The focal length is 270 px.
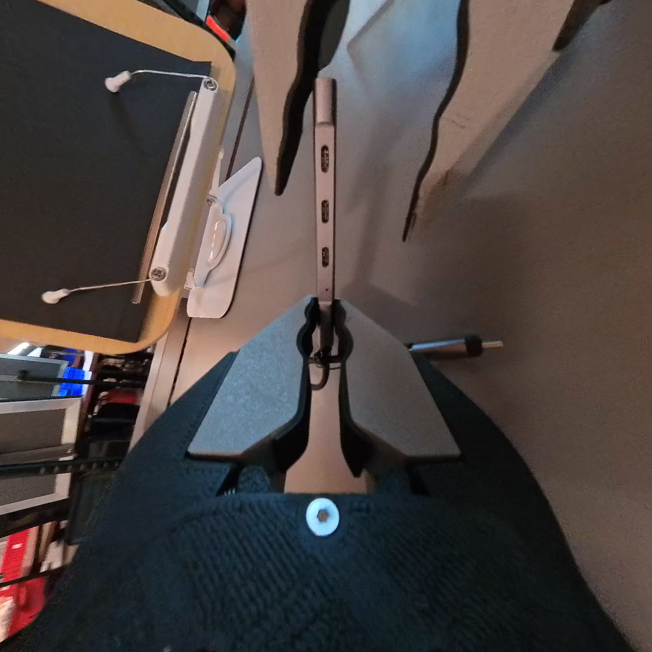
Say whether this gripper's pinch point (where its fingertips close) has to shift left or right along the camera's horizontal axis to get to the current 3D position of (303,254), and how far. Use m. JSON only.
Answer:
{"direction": "left", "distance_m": 0.020}

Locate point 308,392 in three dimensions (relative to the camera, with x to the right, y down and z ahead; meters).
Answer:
(-0.005, 0.020, 0.083)

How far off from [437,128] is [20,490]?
0.90m

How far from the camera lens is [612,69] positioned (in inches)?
4.54

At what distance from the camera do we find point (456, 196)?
0.506ft

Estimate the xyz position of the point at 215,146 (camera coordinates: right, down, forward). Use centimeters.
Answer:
(-11.2, -18.2, 27.8)

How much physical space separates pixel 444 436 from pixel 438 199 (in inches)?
3.25

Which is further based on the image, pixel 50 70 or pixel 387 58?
pixel 50 70

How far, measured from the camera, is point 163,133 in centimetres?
26.3

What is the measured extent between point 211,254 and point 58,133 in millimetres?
184

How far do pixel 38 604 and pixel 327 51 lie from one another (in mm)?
2756

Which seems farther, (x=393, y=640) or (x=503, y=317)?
(x=503, y=317)

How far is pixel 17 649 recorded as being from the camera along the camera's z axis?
54.04 inches

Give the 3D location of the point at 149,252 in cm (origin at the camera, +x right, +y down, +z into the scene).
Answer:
(-16.3, -6.8, 25.3)

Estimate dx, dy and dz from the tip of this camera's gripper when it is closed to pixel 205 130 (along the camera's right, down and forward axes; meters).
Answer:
(-0.113, -0.169, 0.104)

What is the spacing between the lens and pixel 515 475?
0.197ft

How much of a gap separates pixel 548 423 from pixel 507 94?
0.11m

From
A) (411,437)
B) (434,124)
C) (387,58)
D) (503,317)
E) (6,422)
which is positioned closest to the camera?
(411,437)

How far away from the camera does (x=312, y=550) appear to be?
4.6 cm

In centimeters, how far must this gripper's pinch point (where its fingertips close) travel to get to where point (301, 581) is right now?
12.3

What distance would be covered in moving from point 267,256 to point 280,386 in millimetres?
243

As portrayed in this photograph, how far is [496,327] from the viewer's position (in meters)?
0.13

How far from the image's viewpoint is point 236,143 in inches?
18.07

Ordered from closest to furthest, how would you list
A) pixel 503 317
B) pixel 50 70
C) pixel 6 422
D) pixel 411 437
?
1. pixel 411 437
2. pixel 503 317
3. pixel 50 70
4. pixel 6 422

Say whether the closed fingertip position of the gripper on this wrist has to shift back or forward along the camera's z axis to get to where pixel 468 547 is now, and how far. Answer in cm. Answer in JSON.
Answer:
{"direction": "back", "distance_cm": 10.6}

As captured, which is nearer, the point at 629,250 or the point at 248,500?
the point at 248,500

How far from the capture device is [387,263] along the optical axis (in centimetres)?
18.0
